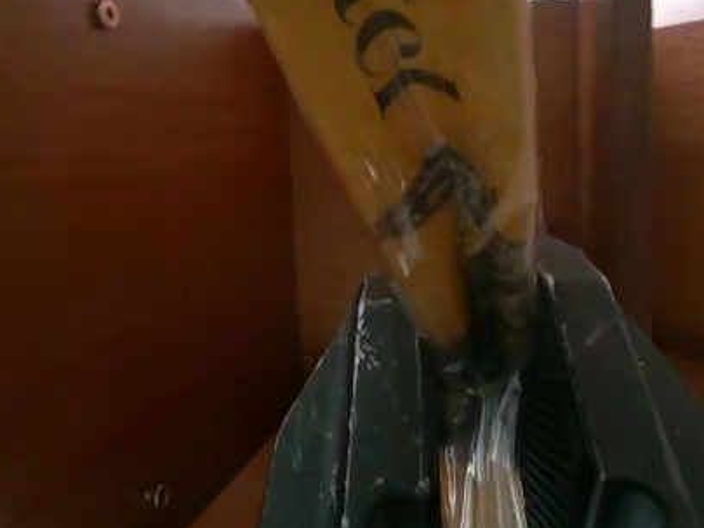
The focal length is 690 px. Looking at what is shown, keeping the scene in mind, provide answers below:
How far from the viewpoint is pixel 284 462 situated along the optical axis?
0.07 m

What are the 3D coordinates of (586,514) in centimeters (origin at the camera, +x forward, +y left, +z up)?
(6.0, -2.1, -2.2)

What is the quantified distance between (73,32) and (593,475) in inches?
6.58

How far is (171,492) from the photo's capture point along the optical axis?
0.22 meters

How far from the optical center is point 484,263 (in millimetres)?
65

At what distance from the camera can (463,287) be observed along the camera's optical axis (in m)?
0.07

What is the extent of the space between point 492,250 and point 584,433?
0.060 ft

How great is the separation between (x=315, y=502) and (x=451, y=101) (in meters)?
0.04

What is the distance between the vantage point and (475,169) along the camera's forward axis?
6.0 centimetres

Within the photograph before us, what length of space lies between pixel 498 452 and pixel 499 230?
0.03 metres

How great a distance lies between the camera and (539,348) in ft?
0.23

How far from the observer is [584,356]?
66mm

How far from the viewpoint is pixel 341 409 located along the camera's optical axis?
0.07 m

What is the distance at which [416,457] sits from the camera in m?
0.06

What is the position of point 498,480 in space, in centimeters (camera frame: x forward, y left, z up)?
(8.2, -1.7, -2.6)

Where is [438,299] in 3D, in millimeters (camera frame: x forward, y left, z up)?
(67, -9, -3)
